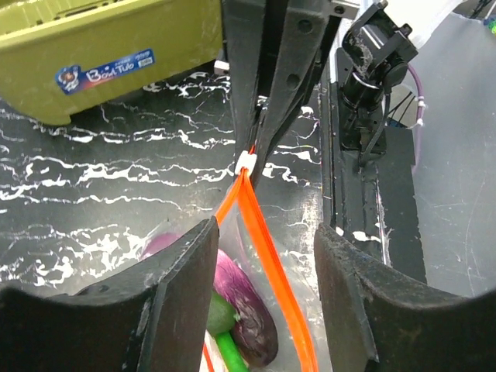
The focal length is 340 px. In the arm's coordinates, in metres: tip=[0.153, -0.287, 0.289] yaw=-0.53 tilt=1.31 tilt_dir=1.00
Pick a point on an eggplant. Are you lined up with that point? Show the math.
Eggplant: pixel (253, 332)
Spot straight below the gripper: (241, 293)
Gap right in the picture ≈ 0.012 m
Gap up in the picture ≈ -0.036 m
Picture right, in the arm's axes = (cos(yaw), sin(yaw)) = (cos(-0.53), sin(-0.53)) = (0.863, -0.506)
Picture up, in the arm's axes = (-sin(yaw), cos(yaw)) = (0.506, 0.863)
Move = gap right * picture right + gap up * picture up = 0.012 * (0.863, -0.506) + (-0.036) * (0.506, 0.863) = (-0.008, -0.037) m
Goal = tip + move = (0.153, -0.287) + (-0.008, -0.037) = (0.145, -0.324) m
Length of the move = sqrt((-0.008)^2 + (-0.037)^2) = 0.038 m
Lined up (within 0.02 m)? 0.038 >= 0.02, so no
